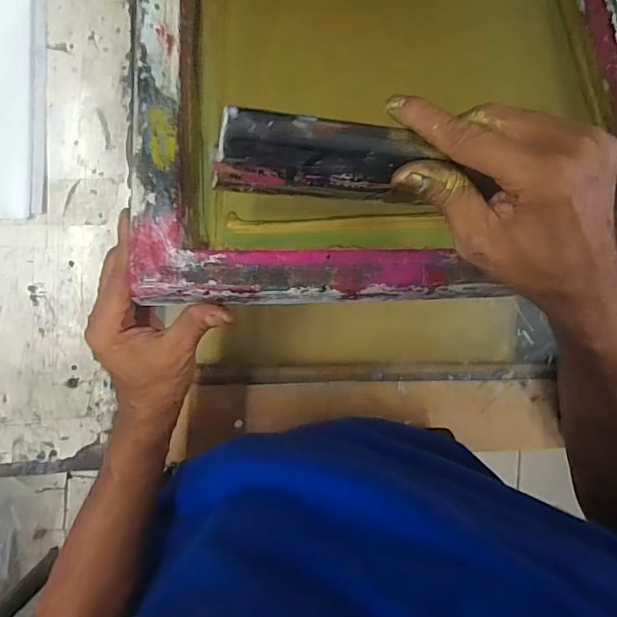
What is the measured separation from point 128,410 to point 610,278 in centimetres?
31.9

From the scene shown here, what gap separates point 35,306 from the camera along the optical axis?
0.48 metres

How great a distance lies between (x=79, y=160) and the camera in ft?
1.55

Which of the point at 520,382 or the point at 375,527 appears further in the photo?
the point at 520,382

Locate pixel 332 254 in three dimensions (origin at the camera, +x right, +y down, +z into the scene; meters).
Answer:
(0.015, -0.037, 0.319)

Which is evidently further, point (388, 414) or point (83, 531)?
point (388, 414)

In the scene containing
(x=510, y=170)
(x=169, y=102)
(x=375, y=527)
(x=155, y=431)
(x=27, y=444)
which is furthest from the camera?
(x=27, y=444)

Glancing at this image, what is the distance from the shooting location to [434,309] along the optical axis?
0.54 metres

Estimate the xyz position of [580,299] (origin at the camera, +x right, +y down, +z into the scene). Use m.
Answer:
(0.139, -0.006, 0.253)

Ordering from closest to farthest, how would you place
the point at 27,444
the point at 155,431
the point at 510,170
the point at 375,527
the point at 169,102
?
the point at 510,170
the point at 375,527
the point at 169,102
the point at 155,431
the point at 27,444

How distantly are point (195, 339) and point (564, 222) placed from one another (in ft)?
0.77

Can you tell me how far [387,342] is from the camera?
0.55 metres

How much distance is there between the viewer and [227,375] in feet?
1.67

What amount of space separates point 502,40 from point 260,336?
14.74 inches

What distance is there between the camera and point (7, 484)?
1.17m

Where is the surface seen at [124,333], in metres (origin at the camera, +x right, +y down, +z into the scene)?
(-0.124, 0.014, 0.337)

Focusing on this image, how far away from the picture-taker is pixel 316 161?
0.824ft

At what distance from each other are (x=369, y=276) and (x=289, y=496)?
154 millimetres

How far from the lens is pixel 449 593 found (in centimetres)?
22.1

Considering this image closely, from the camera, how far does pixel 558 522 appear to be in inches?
11.35

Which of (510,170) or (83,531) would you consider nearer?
(510,170)

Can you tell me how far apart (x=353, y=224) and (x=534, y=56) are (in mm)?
225

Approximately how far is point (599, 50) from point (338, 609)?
449 millimetres
